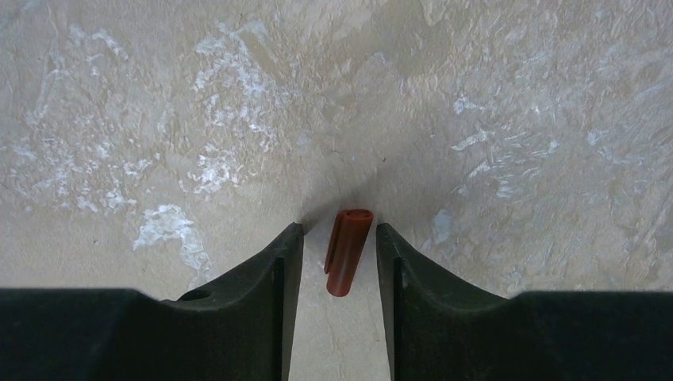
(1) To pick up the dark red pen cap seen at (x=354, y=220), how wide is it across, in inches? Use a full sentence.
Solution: The dark red pen cap seen at (x=354, y=220) is roughly 0.6 inches across.
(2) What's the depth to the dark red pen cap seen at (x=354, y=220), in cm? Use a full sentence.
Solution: The dark red pen cap seen at (x=354, y=220) sits 14.1 centimetres from the camera.
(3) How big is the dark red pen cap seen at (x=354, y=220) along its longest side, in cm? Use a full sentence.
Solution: The estimate for the length of the dark red pen cap seen at (x=354, y=220) is 4.0 centimetres.
